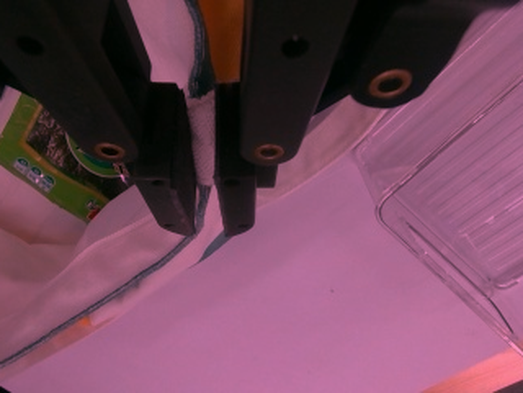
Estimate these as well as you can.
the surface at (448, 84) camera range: 20 cm
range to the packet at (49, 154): 22 cm
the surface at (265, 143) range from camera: 8 cm
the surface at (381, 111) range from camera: 21 cm
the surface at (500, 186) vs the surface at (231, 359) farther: The surface at (231, 359)
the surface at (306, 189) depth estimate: 24 cm
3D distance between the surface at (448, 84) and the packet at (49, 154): 25 cm
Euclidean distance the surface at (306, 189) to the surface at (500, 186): 12 cm
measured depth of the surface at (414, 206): 24 cm
